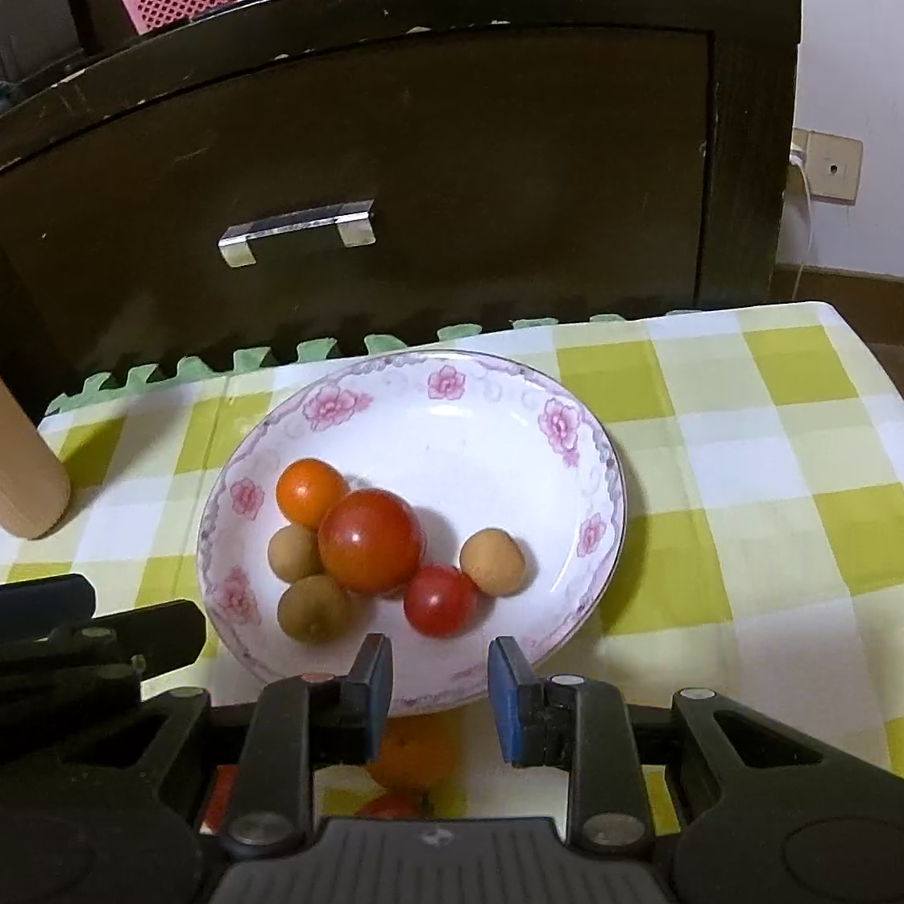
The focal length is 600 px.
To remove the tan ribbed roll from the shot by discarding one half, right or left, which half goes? left
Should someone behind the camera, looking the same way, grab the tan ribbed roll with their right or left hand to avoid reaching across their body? left
